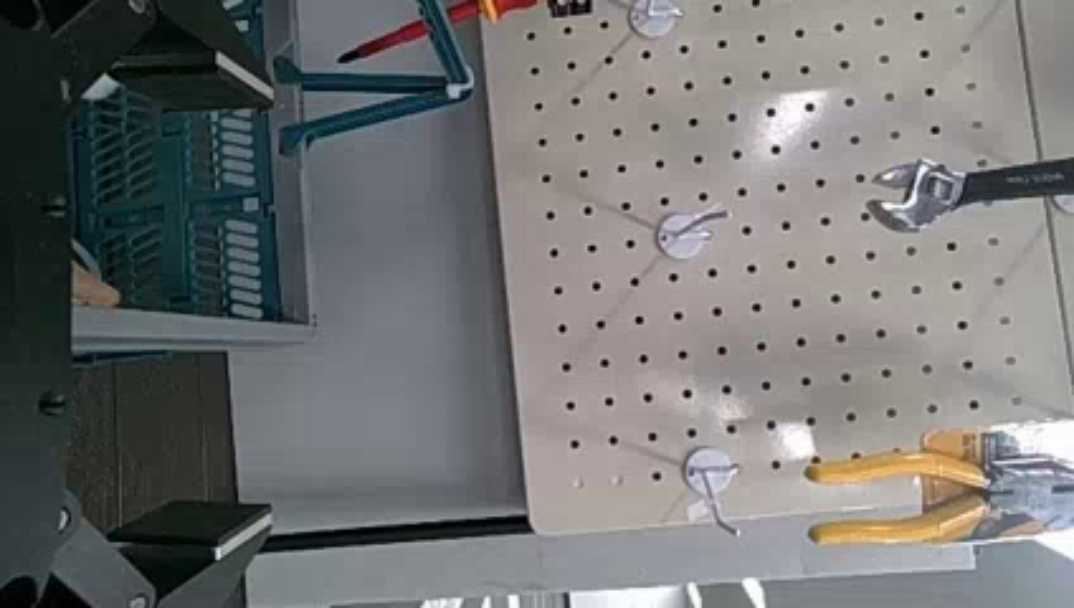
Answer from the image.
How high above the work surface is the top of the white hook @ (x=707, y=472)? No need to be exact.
It reaches 0.11 meters.
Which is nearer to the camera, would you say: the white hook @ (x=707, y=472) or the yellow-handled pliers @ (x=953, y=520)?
The yellow-handled pliers, I think.
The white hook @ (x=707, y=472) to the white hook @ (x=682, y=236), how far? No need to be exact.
My estimate is 0.17 meters.
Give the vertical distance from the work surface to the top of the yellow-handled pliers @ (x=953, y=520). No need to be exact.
It reaches 0.12 meters.
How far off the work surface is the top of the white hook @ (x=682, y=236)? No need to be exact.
Its top is 0.06 meters up.
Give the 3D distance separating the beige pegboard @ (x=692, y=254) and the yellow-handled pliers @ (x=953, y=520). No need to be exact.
About 0.23 meters, straight-line.
